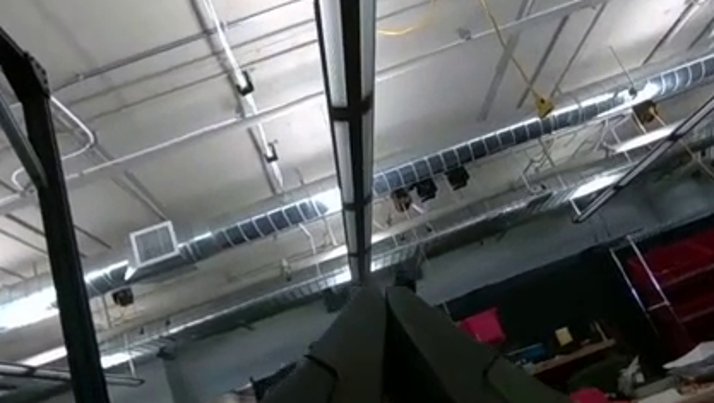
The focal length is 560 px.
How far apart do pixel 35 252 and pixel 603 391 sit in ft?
11.818

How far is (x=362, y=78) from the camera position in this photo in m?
2.102

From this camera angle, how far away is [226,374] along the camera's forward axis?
5.040 metres

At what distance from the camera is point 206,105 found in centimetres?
312.3

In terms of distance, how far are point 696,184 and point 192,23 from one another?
4.546 meters

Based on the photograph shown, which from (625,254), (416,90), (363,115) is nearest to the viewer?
(363,115)

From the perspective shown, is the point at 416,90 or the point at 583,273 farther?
the point at 583,273

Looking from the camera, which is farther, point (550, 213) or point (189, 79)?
point (550, 213)

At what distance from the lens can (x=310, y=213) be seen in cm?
404.5

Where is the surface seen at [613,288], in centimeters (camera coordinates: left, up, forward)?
(-203.1, -69.8, 448.7)

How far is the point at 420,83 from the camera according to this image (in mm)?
3512

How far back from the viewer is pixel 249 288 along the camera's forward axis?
4984mm

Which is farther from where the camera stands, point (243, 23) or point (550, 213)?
point (550, 213)

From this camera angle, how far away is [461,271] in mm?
4923

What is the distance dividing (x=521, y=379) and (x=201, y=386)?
17.845 ft

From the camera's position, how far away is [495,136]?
3969 mm

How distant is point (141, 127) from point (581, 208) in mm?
3825

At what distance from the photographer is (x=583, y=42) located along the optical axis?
12.240 ft

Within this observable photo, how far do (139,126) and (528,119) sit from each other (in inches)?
103.25

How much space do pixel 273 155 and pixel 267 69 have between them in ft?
2.800

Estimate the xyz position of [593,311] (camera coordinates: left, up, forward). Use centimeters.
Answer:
(-184.9, -86.6, 443.1)

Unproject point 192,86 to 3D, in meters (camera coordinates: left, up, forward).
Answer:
(0.892, 0.617, 2.955)

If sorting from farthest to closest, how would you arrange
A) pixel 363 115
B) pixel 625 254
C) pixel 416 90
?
1. pixel 625 254
2. pixel 416 90
3. pixel 363 115
